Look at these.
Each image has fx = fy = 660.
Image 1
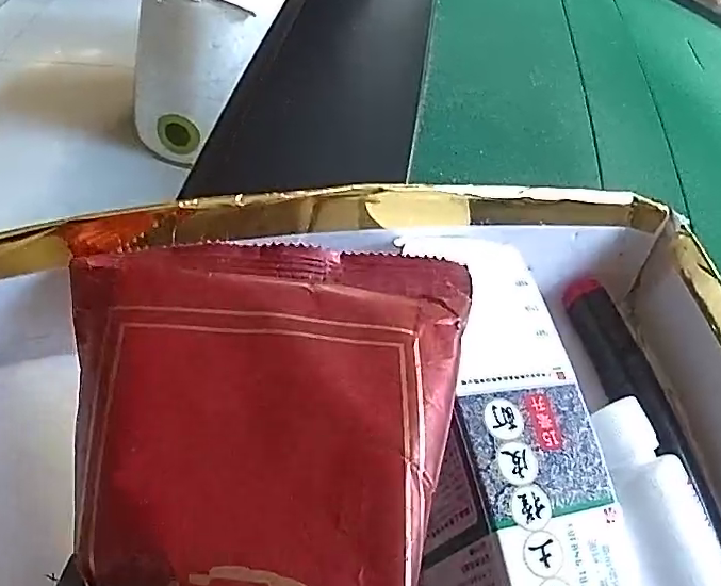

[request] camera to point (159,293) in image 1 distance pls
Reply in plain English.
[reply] Point (159,293) in image 1 sits 11.4 cm from the camera.
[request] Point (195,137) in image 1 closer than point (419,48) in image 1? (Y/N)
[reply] N
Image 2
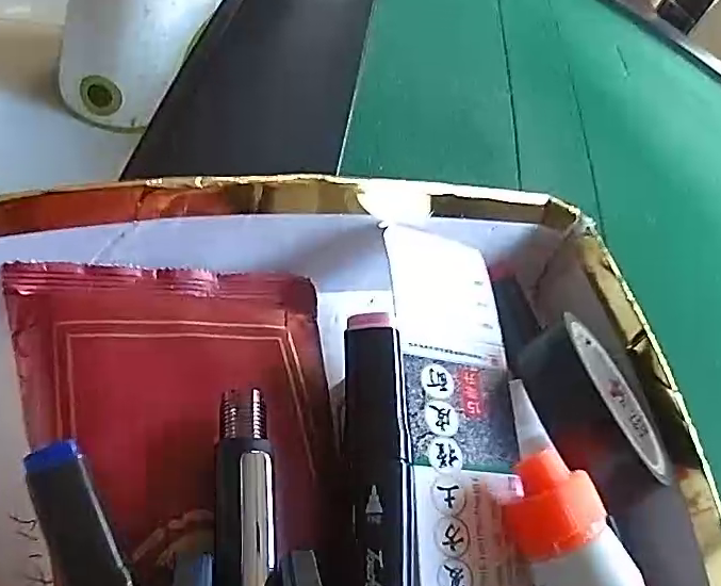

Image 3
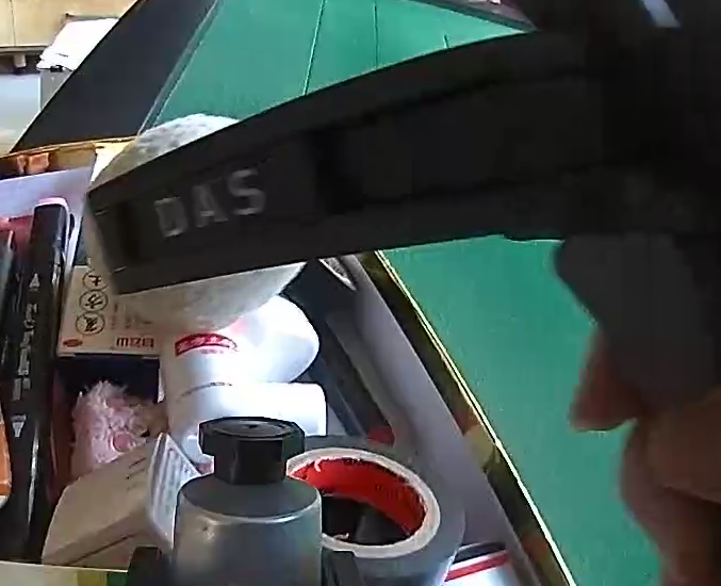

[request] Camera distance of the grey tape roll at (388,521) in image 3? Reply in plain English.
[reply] Along the camera's viewing axis, the grey tape roll at (388,521) in image 3 is 18.5 cm out.
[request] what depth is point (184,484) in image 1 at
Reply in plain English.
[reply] Relative to the camera, point (184,484) in image 1 sits at a depth of 9.5 cm.
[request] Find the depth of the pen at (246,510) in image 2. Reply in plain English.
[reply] The distance from the camera to the pen at (246,510) in image 2 comes out to 11.6 cm.
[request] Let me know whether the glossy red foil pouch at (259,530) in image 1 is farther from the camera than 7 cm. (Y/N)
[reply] Y
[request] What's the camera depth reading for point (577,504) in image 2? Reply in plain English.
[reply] Point (577,504) in image 2 lies at roughly 13.7 cm from the camera.
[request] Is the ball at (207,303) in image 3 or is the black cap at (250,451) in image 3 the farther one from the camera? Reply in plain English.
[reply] Comparing the ball at (207,303) in image 3 with the black cap at (250,451) in image 3, the object at greater depth is the ball.
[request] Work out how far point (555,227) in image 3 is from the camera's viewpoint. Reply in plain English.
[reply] Point (555,227) in image 3 lies at roughly 7.1 cm from the camera.
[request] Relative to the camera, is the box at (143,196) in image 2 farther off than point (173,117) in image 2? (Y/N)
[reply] N
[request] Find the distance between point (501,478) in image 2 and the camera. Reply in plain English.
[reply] Point (501,478) in image 2 is at a depth of 15.3 cm.
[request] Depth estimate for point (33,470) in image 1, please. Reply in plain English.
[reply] The scene depth at point (33,470) in image 1 is 13.1 cm.
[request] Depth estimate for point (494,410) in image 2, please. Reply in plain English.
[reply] Point (494,410) in image 2 lies at roughly 16.3 cm from the camera.
